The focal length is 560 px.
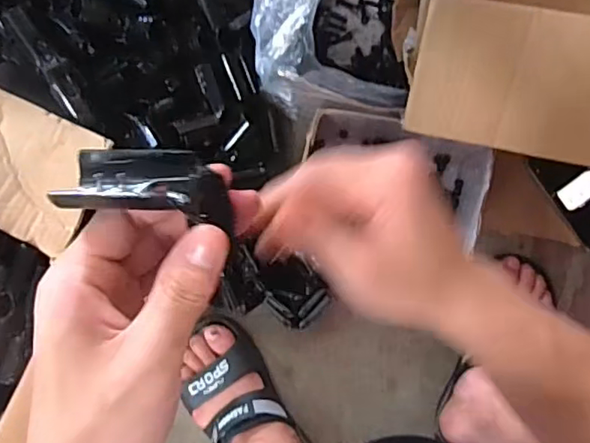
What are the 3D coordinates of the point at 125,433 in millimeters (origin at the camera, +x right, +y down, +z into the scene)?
(-63, 79, 205)

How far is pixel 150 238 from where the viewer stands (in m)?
0.254

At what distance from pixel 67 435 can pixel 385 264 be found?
166 mm

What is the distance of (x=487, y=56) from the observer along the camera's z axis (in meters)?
0.574

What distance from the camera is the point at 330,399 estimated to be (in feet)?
2.370

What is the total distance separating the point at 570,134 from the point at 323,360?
0.382 meters

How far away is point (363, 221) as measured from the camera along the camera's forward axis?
278 mm

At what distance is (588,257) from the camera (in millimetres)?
724

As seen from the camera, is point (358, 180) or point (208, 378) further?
point (208, 378)

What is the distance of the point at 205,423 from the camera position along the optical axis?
67.3cm

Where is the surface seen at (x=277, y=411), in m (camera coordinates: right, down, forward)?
(-0.021, 0.228, 0.661)

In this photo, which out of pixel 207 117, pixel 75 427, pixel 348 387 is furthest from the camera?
pixel 348 387

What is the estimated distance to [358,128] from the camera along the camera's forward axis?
726mm

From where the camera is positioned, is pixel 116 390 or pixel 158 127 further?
pixel 158 127

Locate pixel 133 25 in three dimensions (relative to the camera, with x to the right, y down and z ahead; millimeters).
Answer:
(-177, -214, 634)

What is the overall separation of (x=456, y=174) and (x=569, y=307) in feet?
0.745

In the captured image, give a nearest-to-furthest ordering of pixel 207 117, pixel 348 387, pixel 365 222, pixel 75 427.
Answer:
pixel 75 427 → pixel 365 222 → pixel 207 117 → pixel 348 387

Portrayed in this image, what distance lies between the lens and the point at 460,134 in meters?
0.604

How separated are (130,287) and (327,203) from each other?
9.9 centimetres

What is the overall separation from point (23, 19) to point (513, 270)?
2.036ft

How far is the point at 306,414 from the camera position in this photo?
72.2cm

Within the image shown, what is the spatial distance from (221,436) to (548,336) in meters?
0.435

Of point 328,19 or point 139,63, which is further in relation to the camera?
point 328,19
